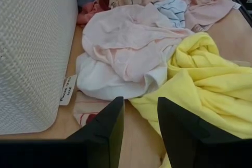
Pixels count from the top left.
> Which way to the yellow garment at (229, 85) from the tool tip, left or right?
right
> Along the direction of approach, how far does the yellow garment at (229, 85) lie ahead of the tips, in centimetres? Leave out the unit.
7.5
